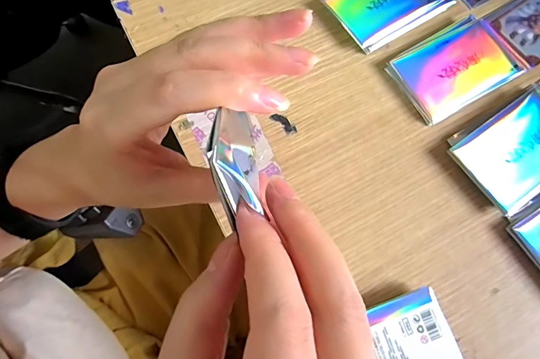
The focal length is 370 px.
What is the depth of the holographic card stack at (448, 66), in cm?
30.7
